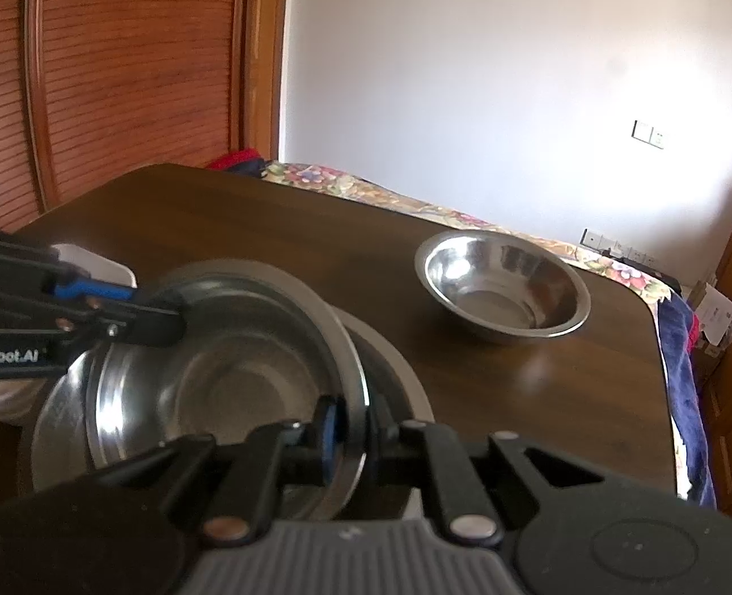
Depth check: is the point at x=173, y=2 in front of the point at x=562, y=202 from the camera's point of view? (yes/no)
yes
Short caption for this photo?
Gripper holding a metal bowl
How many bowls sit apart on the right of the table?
Just one
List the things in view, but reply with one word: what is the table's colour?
Brown
Where along the depth axis is the point at x=123, y=76, counting from the camera? Reply in plain English.
The camera is 31.3 inches from the point at x=123, y=76.
I'd like the distance from the camera to the point at x=569, y=236. Reply in plain English.
Looks like 73.0 inches.
Who's farther from the camera here, the larger steel bowl at x=60, y=416 or the point at x=439, y=171? Reply in plain English.
Looks like the point at x=439, y=171.
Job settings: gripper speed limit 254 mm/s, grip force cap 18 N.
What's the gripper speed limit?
The gripper speed limit is 254 mm/s.
